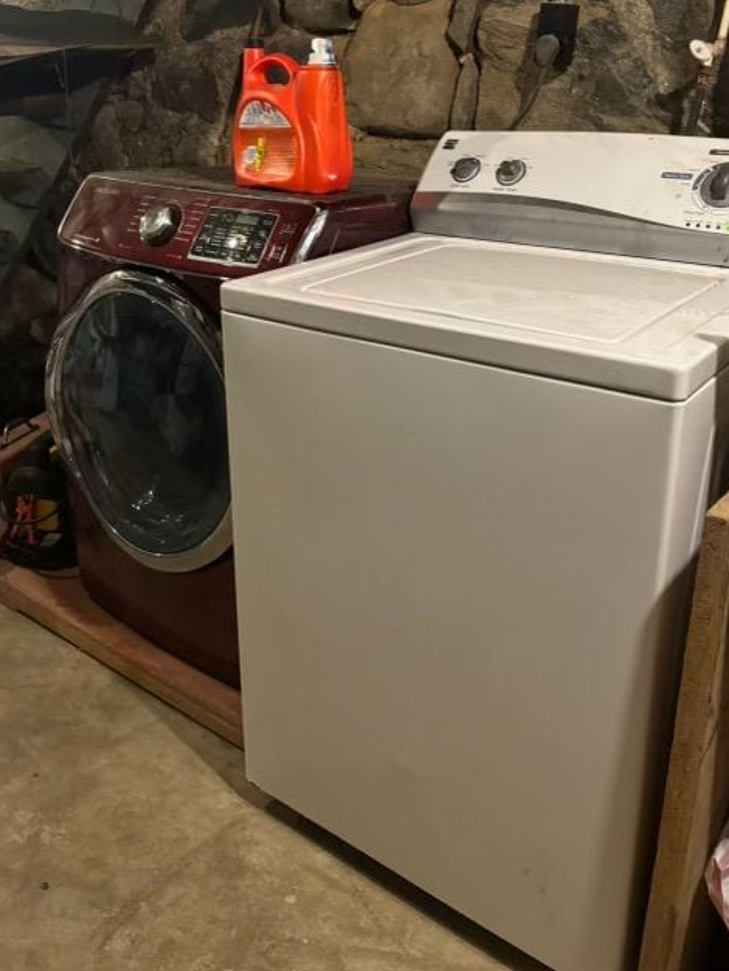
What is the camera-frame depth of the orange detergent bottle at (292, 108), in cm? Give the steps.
Opposite edges: (315, 38), (316, 196)
True size across the view ~ 26.5 cm
Apparent size = sqrt((316 - 315)**2 + (196 - 38)**2) = 158 px
Focal length ~ 940 px
Distance from the camera = focal length * true size / apparent size = 940 * 26.5 / 158 = 157.7 cm
